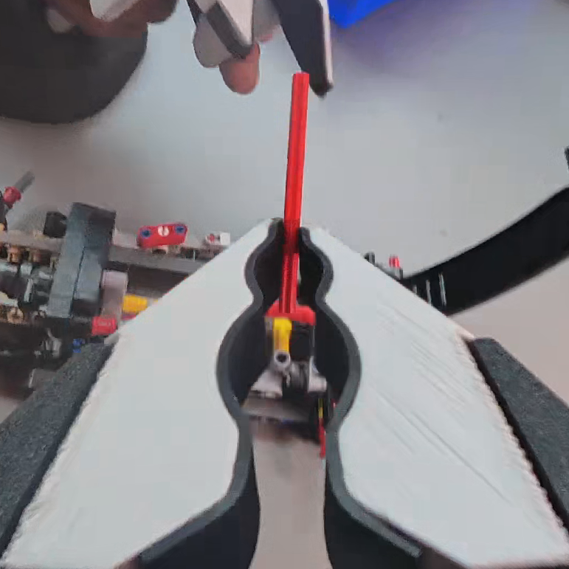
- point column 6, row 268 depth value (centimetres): 23
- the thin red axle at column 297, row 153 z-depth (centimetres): 15
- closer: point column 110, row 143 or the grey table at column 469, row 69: point column 110, row 143
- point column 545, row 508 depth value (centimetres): 7
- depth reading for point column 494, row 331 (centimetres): 33
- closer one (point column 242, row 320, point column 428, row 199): point column 242, row 320
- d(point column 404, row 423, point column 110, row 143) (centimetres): 28
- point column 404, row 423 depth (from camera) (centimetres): 8
